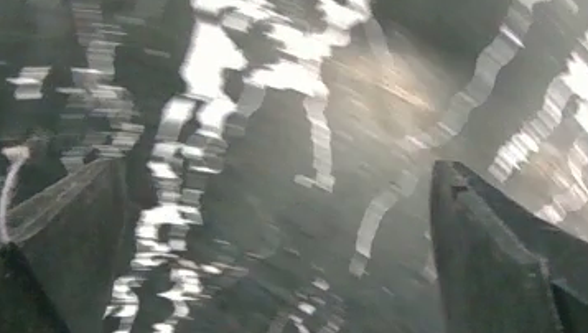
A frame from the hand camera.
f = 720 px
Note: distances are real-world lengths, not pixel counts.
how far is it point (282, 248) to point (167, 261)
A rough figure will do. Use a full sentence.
In the real scene, point (282, 248) and point (167, 261) are separated by 5 centimeters, point to point.

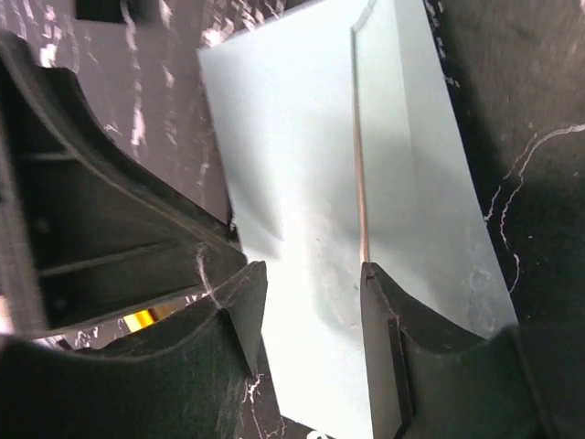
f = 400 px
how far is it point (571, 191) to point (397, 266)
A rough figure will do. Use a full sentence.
In the real scene, point (571, 191) and point (397, 266) are separated by 7 centimeters, point to point.

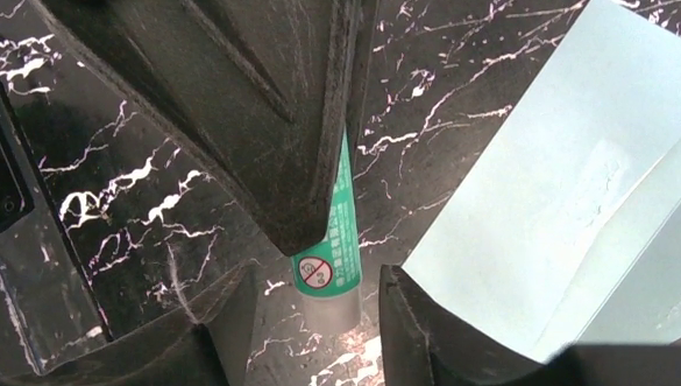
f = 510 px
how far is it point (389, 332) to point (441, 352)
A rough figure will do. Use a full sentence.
In the real scene, point (389, 332) and point (441, 352) are separated by 3 centimeters, point to point.

